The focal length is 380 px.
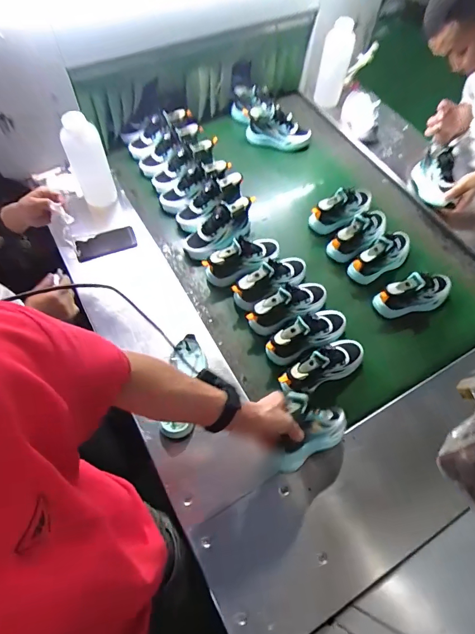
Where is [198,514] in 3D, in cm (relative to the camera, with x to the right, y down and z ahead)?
(-7.6, 38.3, 73.2)

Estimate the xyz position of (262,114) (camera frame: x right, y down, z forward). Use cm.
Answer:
(8.2, -66.9, 124.7)

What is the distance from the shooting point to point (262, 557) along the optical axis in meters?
0.70

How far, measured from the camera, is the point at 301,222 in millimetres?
1416

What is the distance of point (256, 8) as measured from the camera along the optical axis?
109.5 cm

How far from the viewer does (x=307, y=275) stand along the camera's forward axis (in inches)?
41.65

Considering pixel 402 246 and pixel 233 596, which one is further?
pixel 402 246

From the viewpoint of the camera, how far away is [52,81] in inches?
38.90

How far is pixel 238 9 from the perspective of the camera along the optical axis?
3.475ft

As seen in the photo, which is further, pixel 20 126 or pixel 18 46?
pixel 20 126

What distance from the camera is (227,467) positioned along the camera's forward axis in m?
0.94

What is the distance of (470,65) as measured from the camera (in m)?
1.09

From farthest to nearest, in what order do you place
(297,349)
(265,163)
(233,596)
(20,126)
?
1. (265,163)
2. (20,126)
3. (297,349)
4. (233,596)

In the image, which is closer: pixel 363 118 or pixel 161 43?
pixel 161 43

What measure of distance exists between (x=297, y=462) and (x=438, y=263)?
2.452 feet

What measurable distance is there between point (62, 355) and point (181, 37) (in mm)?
1173

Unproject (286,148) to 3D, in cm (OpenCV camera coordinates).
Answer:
(16.7, -57.6, 129.2)

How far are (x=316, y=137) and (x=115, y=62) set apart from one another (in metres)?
0.66

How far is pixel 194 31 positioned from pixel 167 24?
3.28 inches

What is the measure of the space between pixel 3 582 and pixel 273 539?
616mm

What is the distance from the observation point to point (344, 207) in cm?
107.7

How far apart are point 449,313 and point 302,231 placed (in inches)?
24.71

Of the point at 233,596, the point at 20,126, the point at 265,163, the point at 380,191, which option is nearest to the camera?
the point at 233,596
